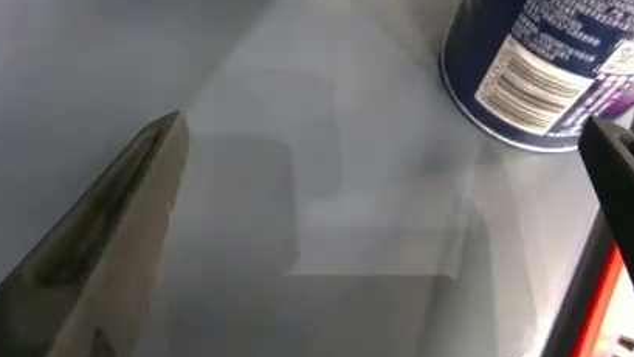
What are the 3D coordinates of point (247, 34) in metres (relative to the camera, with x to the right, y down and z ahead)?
(-0.024, -0.049, 0.174)

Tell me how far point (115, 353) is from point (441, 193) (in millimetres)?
99

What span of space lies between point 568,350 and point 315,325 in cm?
7.1

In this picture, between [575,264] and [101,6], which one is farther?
[101,6]

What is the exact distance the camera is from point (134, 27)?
0.580 ft

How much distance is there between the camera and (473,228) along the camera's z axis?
0.148 metres

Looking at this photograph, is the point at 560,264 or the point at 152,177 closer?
the point at 152,177

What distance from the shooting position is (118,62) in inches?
6.75

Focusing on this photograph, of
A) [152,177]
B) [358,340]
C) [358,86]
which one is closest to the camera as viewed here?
[152,177]

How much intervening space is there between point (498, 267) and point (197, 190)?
9.1 cm

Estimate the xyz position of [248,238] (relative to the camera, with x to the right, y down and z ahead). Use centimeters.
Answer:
(-1.9, 1.7, 14.9)

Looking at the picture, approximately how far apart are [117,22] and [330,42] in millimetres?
74

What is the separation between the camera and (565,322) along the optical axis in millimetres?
143

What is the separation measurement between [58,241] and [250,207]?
72 mm

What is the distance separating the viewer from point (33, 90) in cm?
16.8

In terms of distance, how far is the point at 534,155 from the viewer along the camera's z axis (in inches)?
6.15

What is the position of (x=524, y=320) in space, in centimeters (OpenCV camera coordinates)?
(5.8, 4.0, 14.1)

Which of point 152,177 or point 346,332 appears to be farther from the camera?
point 346,332

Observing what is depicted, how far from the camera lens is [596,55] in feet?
0.360

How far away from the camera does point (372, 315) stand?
140mm

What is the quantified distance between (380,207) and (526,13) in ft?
0.220

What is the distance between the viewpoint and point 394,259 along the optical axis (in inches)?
5.73

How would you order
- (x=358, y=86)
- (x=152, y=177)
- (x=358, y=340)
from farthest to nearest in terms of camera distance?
1. (x=358, y=86)
2. (x=358, y=340)
3. (x=152, y=177)
